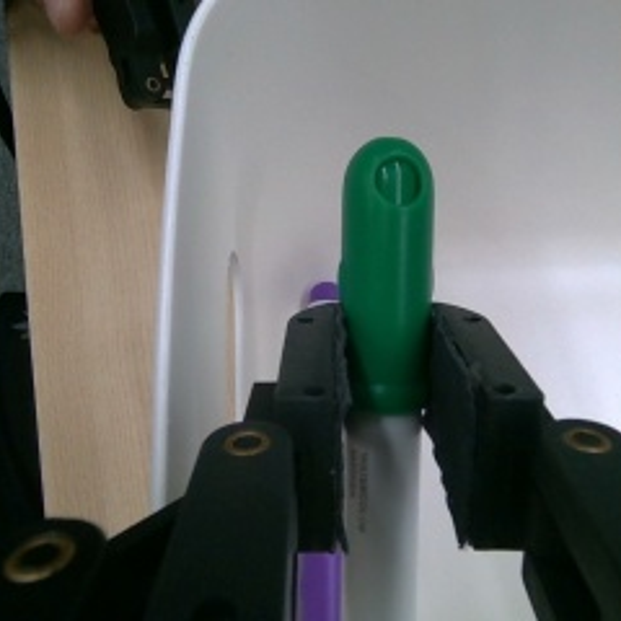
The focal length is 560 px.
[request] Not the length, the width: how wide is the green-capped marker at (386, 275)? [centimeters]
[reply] 1.6cm
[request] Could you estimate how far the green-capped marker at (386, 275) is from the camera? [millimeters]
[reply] 96mm
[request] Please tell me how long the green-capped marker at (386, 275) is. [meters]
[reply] 0.047m
